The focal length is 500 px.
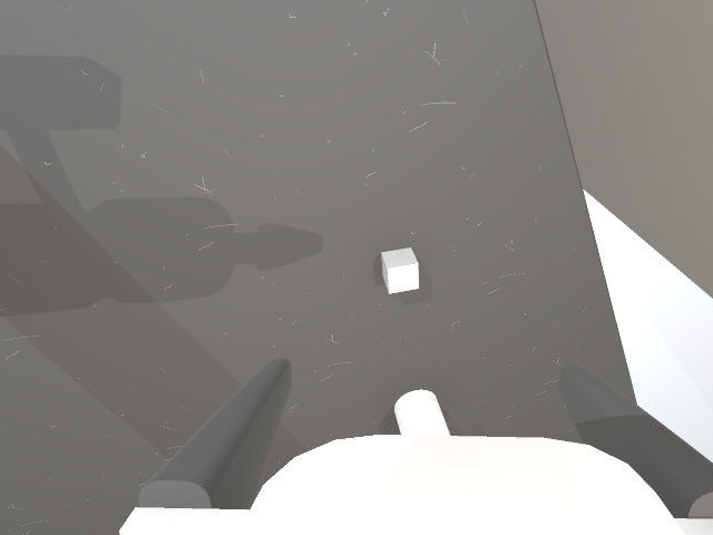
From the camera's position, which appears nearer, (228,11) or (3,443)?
(228,11)

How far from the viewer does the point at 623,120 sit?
64.8 centimetres

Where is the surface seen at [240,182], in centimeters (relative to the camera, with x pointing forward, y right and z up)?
(30.6, -6.9, 5.1)

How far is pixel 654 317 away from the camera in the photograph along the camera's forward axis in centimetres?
168.9

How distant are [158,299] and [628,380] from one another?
446mm

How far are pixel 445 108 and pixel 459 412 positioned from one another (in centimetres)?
29.7

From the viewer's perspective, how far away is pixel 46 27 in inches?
9.71

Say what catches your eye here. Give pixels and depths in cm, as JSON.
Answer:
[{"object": "cylinder", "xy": [420, 415], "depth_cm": 42.1}, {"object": "cube", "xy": [400, 270], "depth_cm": 33.6}]

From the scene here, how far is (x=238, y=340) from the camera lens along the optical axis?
0.376 m

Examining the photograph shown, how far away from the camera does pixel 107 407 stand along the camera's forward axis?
1.287 ft

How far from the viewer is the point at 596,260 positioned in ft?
1.279

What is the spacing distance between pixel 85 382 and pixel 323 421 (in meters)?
0.189

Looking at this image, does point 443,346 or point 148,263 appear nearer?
point 148,263

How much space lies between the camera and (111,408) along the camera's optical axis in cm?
39.4

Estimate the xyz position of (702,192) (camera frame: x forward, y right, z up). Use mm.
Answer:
(552, 402, 87)

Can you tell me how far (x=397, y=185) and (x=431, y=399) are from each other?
0.687ft

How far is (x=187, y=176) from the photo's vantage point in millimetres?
299
